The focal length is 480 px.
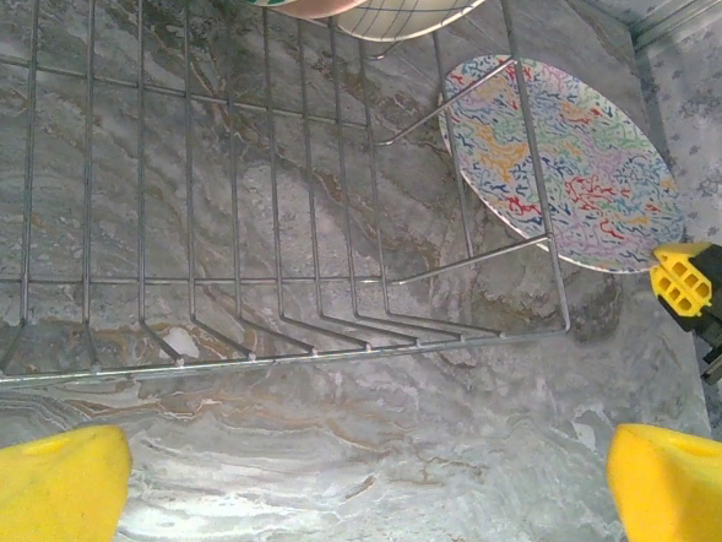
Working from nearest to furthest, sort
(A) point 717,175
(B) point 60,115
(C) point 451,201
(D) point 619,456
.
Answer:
1. (D) point 619,456
2. (B) point 60,115
3. (C) point 451,201
4. (A) point 717,175

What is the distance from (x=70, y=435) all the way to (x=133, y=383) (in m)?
0.190

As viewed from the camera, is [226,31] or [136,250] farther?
[226,31]

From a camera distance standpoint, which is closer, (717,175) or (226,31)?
(226,31)

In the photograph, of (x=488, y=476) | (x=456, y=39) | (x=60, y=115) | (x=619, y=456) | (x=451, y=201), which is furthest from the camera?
(x=456, y=39)

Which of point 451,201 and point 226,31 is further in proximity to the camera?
point 451,201

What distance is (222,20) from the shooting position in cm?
33.2

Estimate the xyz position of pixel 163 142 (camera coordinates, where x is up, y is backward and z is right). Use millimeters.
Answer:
(78, -293, -121)

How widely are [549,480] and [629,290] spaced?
23.6 cm

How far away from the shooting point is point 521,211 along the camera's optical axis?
407 mm

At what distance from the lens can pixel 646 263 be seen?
1.300 feet

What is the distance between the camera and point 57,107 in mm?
266

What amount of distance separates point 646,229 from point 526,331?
0.145 m

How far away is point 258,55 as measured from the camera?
341mm

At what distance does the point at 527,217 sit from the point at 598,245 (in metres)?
0.067

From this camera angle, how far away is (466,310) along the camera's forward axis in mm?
390

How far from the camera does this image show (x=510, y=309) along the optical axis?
417mm

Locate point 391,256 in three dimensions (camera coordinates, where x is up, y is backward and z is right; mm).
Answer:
(11, -363, 23)

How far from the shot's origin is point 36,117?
0.261 metres

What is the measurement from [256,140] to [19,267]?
6.27 inches

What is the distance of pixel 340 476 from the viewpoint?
0.306 metres

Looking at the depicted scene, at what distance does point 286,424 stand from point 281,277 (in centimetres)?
9.1

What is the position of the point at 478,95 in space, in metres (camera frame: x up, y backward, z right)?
(0.166, -0.451, 0.111)
